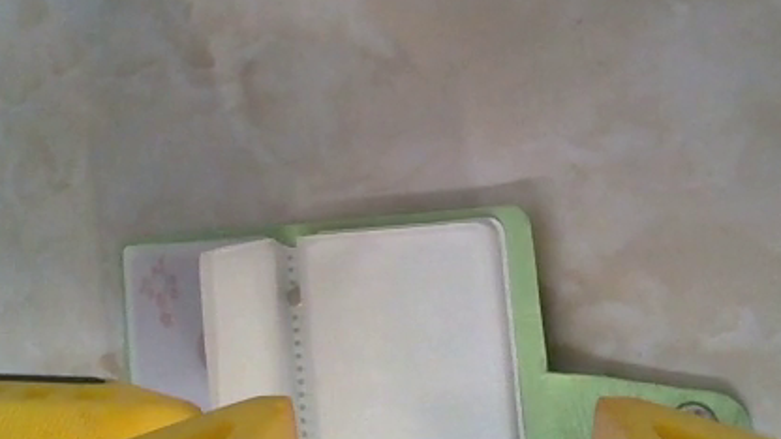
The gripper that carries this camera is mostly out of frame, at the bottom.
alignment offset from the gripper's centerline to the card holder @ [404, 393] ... left: 10 mm, down: 61 mm
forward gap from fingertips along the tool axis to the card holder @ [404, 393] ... 72 mm
